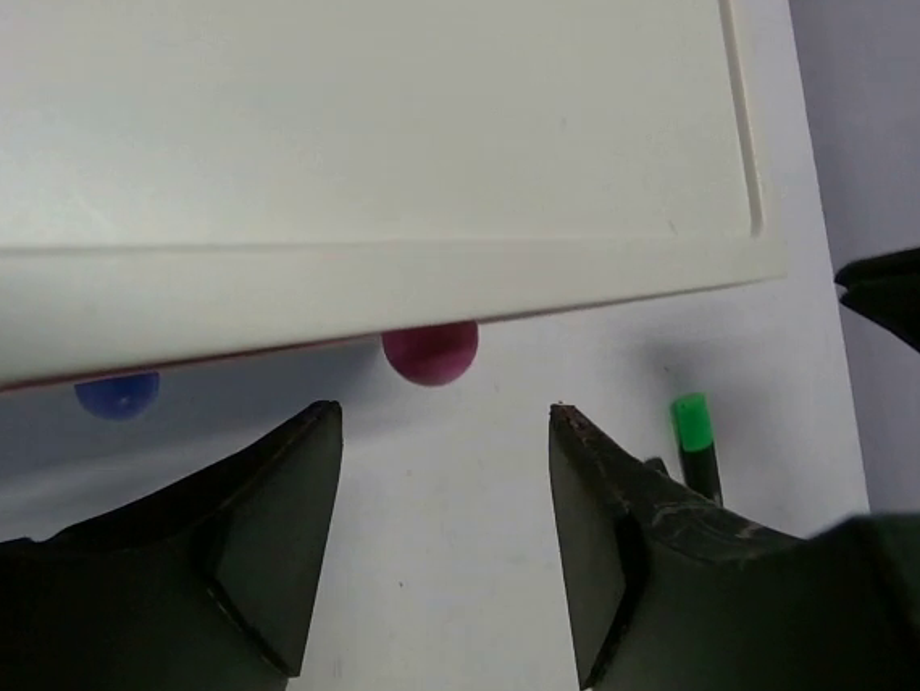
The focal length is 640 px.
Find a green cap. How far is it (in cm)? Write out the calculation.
Pixel: (691, 417)
Edges: (687, 396), (698, 451)
Size in pixels = √((698 − 687)² + (451 − 396)²) = 56 px
Physical size ≈ 3.7 cm
Distance = focal length × physical size / size in pixels = 640 × 3.7 / 56 = 42.3 cm
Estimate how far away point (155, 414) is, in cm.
20.3
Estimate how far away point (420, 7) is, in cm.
8.0
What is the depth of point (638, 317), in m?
0.404
